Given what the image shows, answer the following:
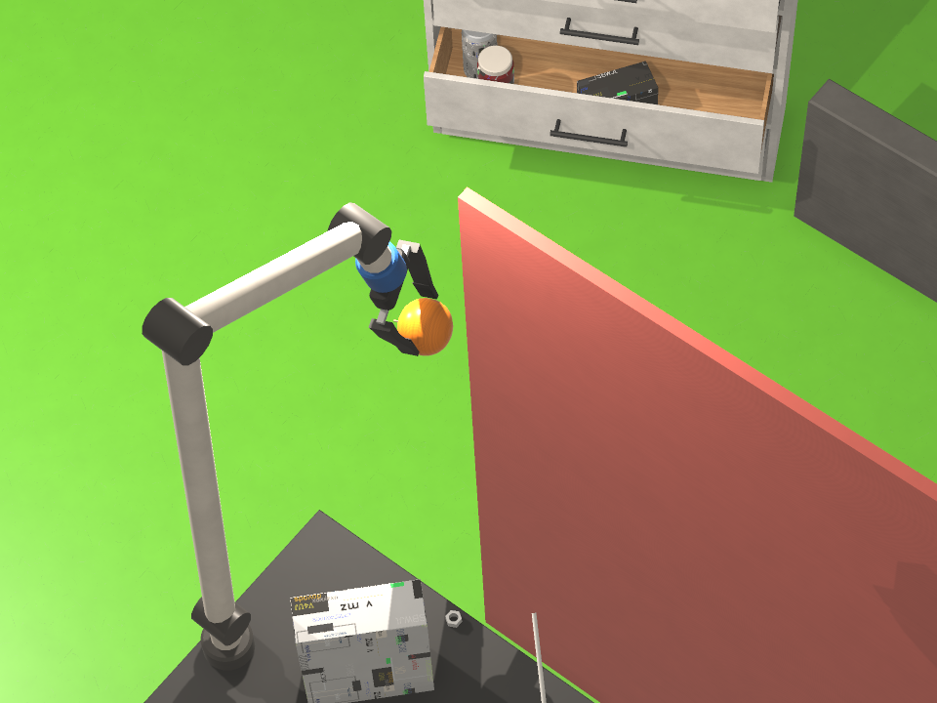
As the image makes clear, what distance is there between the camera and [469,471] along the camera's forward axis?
15.458ft

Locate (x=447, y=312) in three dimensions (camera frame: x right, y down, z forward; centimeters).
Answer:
(-2.7, -5.0, 340.5)

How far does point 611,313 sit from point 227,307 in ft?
2.153

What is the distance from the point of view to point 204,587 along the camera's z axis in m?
3.333

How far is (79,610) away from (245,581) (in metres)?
0.291

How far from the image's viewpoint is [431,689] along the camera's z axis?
3.469 m

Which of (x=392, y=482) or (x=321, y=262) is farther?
(x=392, y=482)

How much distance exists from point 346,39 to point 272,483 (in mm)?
998

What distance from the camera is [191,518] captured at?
319.5cm

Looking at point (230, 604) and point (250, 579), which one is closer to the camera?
point (230, 604)

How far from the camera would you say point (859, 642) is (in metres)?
3.632

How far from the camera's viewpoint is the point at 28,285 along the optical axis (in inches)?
194.77

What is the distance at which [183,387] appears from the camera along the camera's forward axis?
2941mm

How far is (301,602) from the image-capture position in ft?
10.896

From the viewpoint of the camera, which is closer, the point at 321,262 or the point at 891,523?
the point at 321,262

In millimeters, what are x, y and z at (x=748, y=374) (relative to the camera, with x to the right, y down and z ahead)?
(349, 29, 3300)

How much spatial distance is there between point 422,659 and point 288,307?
161.5 centimetres

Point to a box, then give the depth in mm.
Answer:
[363, 642], 3318 mm
